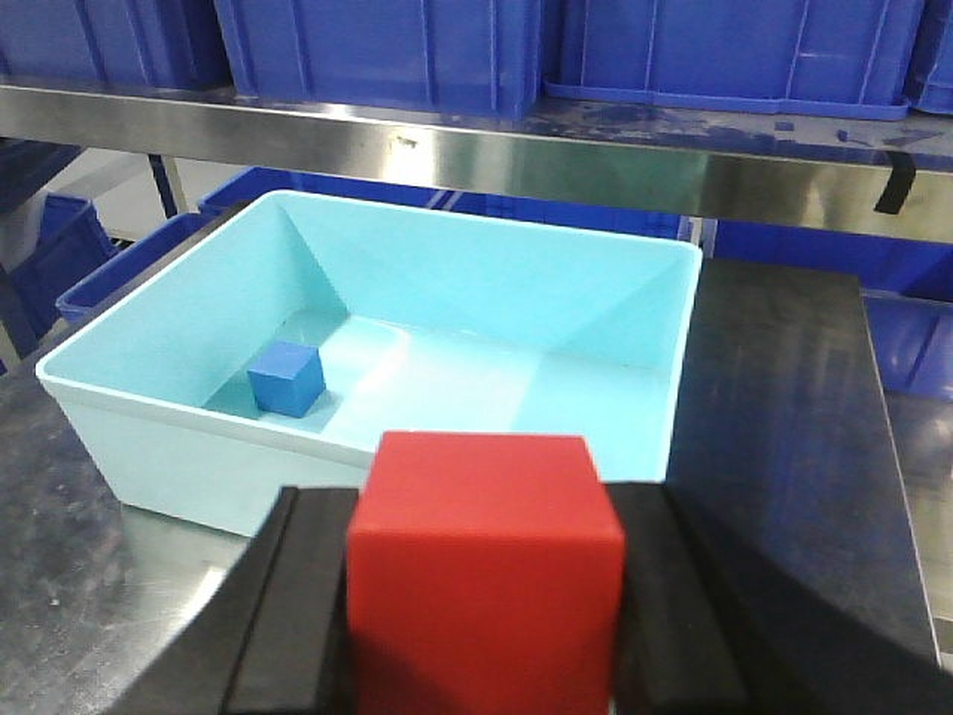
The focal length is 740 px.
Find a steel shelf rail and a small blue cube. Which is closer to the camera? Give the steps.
Steel shelf rail: at (447, 140), depth ≈ 66.6 cm
Small blue cube: at (283, 377), depth ≈ 47.4 cm
Compare the depths: 47.4 < 66.6
Closer to the camera: small blue cube
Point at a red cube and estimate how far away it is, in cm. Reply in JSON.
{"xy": [484, 574], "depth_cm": 8.8}
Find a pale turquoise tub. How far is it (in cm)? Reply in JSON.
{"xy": [179, 455], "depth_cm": 37.9}
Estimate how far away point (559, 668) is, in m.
0.094
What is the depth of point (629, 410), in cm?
49.2
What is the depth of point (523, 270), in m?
0.523
